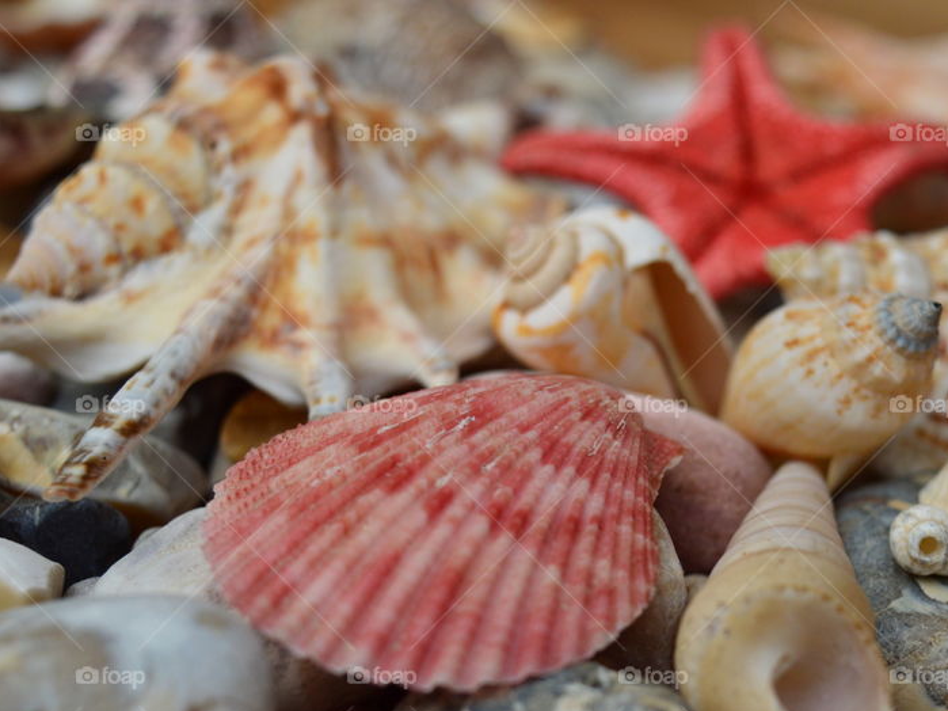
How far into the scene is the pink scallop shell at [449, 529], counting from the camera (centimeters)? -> Looks like 12.1 cm.
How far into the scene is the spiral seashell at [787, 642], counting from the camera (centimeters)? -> Looks like 11.5 cm.
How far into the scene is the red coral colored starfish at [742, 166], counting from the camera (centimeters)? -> Looks like 20.6 cm.
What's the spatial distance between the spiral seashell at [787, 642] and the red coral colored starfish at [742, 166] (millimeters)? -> Roughly 108 mm.
